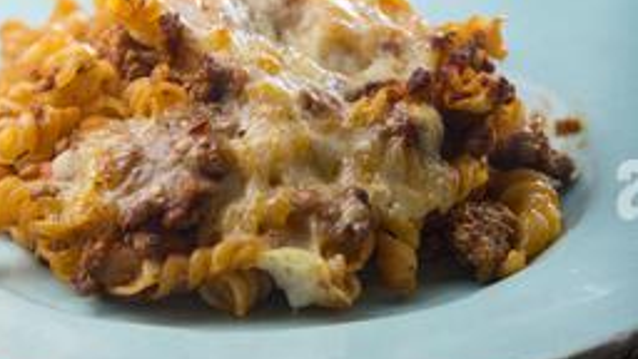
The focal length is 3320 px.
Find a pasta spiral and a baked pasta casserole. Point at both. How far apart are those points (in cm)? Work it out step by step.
Pasta spiral: at (529, 213), depth ≈ 73.3 cm
Baked pasta casserole: at (255, 143), depth ≈ 71.7 cm
Gap across the image ≈ 6.3 cm
Depth gap = 73.3 - 71.7 = 1.6 cm
Straight-line distance = √(gap across the image² + depth gap²) = √(6.3² + 1.6²) = 6.5 cm
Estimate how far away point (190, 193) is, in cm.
71.0
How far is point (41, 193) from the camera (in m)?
0.728
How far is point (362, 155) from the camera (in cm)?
71.9
